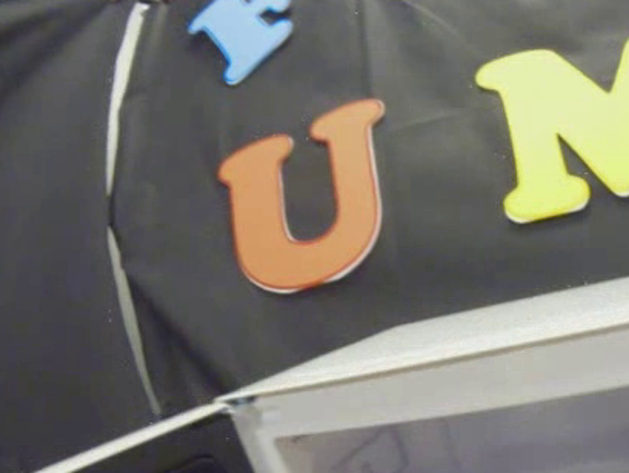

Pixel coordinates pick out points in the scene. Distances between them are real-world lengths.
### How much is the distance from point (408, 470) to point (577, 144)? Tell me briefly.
51.8cm or so.

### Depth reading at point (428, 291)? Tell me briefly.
Roughly 67.1cm from the viewpoint.

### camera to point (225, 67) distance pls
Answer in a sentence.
Its depth is about 95.5cm.

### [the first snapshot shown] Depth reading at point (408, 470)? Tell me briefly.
About 41.1cm.

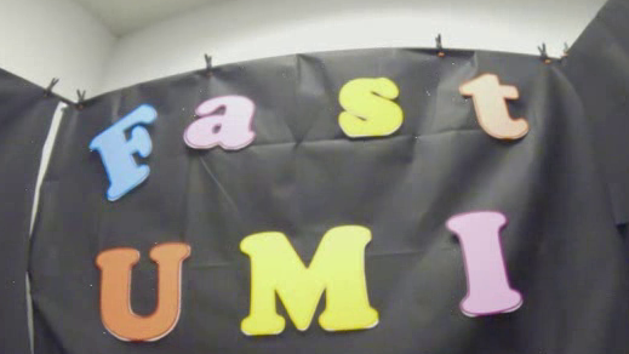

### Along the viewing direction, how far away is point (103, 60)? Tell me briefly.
Roughly 189.0cm from the viewpoint.

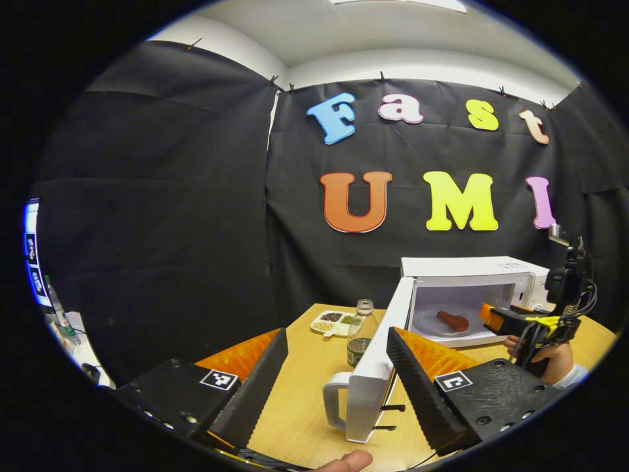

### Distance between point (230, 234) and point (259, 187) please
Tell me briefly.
Straight line: 25.7cm.

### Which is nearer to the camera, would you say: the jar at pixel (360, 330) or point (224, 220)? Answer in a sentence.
The jar at pixel (360, 330) is the nearer one.

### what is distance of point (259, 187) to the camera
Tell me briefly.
About 85.8cm.

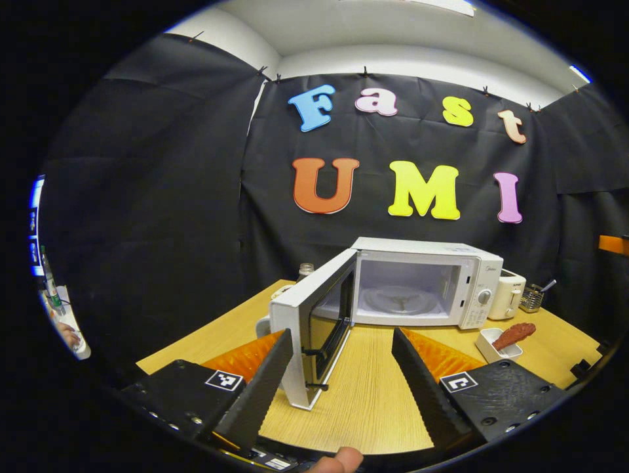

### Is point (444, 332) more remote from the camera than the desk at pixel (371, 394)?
Yep.

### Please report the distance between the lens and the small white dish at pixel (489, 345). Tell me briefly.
Roughly 26.7cm from the viewpoint.

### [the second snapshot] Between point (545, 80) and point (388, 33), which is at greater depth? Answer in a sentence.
Point (388, 33), it's more distant.

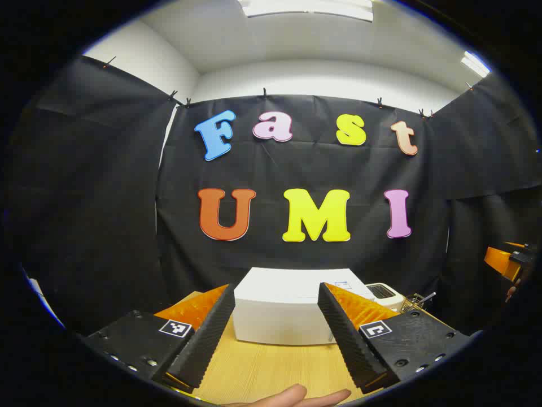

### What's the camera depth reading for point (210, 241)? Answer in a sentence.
It's about 85.6cm away.

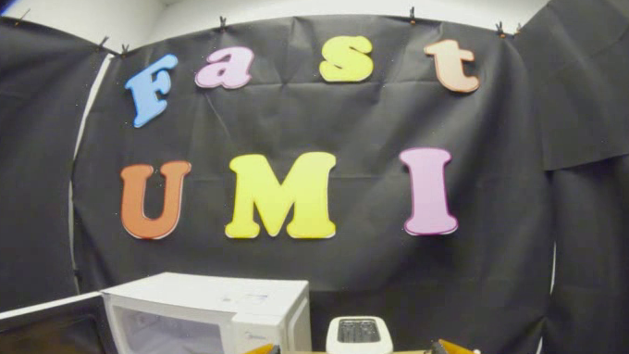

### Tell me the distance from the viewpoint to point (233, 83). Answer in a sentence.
The camera is 106.3cm from point (233, 83).

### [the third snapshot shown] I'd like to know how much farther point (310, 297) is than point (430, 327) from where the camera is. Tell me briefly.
Looks like 43.2cm.

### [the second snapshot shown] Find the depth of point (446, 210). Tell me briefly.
Estimated at 101.2cm.

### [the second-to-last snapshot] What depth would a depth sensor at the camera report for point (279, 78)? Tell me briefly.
Approximately 103.0cm.

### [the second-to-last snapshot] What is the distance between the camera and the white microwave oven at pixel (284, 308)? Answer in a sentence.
It's about 37.0cm away.

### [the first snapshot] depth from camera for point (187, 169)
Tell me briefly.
94.5cm, roughly.

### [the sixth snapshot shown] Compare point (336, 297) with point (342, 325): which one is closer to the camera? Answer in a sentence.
It looks like point (342, 325) is nearer.

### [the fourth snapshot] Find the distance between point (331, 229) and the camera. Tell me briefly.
About 90.8cm.

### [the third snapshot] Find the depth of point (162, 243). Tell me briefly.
57.0cm.

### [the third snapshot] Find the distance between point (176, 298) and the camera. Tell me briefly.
Close to 58.9cm.

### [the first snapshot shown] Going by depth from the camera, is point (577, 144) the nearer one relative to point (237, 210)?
Yep.

